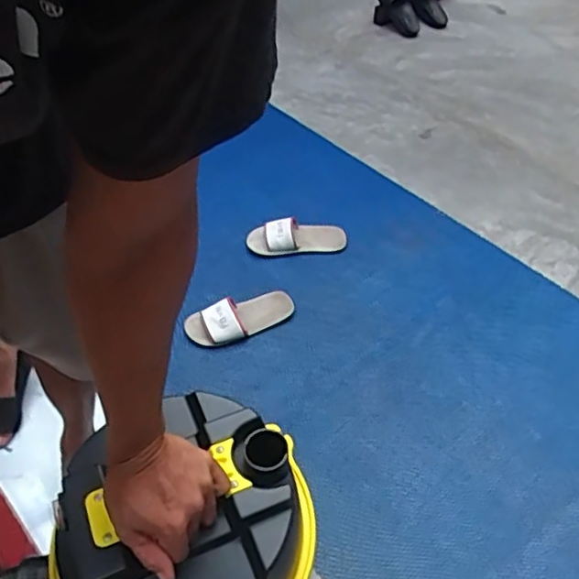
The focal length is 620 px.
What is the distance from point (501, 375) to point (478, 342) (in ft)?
0.309

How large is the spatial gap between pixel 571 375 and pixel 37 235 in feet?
3.833

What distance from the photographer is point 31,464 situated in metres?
1.239

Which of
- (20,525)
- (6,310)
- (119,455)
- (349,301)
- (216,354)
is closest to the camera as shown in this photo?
(119,455)

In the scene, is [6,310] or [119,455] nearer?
[119,455]

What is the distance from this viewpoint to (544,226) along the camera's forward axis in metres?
1.636

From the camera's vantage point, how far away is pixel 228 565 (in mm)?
620

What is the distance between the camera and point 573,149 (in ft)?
6.015

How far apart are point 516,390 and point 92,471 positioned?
101.1cm

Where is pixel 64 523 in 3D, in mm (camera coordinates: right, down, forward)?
(-236, 245, 646)

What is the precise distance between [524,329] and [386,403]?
393 mm

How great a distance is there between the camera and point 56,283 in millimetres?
719

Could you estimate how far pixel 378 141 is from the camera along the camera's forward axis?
5.995 ft

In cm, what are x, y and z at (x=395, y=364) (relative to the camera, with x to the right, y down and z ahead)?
(24.1, 17.0, 140.5)

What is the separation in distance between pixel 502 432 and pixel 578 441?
6.02 inches

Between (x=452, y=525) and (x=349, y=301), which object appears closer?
(x=452, y=525)

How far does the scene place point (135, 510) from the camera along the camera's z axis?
0.574 m

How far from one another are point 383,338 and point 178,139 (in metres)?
1.148

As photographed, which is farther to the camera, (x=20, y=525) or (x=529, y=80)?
(x=529, y=80)

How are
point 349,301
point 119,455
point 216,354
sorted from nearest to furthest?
point 119,455 → point 216,354 → point 349,301

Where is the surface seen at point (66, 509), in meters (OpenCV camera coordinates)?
(-0.232, 0.229, 0.639)

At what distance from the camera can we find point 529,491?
4.013 ft

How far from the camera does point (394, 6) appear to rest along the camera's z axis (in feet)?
7.063
